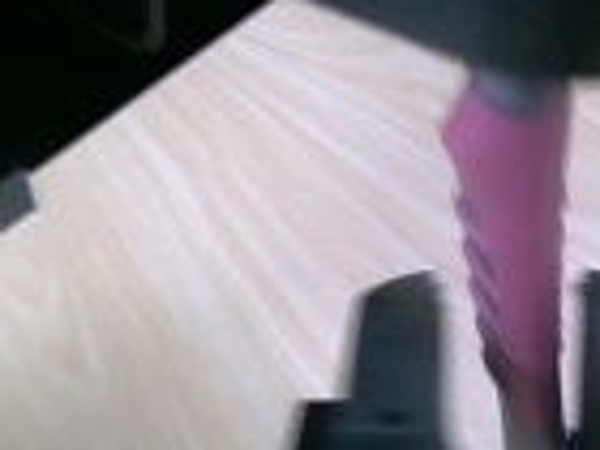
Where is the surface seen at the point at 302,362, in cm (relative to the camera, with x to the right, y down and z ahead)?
(0.1, 4.4, 30.1)

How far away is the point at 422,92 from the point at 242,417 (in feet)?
0.511

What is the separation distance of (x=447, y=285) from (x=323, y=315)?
4.5cm

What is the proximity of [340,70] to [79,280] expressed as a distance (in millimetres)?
144

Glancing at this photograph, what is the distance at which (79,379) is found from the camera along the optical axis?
351 millimetres

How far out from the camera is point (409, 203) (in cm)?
33.0

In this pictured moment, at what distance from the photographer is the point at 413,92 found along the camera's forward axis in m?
0.380

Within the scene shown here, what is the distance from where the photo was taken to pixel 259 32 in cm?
49.0

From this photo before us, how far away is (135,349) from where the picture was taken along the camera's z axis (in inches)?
13.73

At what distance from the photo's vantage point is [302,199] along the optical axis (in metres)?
0.366

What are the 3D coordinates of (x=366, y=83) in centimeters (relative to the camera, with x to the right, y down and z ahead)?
(3.0, -6.0, 40.3)

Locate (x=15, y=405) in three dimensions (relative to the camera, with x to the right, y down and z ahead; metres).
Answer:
(-0.104, 0.068, 0.359)

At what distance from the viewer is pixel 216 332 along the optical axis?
0.332 metres

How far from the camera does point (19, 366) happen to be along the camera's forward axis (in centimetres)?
37.7

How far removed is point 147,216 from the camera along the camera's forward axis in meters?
0.411

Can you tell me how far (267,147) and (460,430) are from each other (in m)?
0.187

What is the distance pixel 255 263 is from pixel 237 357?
4.6 cm
